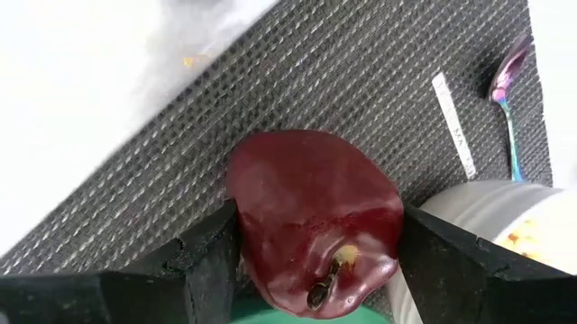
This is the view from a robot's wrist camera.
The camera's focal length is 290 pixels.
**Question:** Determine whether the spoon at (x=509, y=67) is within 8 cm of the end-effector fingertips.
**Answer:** no

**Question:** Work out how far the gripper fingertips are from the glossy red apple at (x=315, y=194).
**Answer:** 1 in

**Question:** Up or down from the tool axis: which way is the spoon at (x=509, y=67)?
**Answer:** up

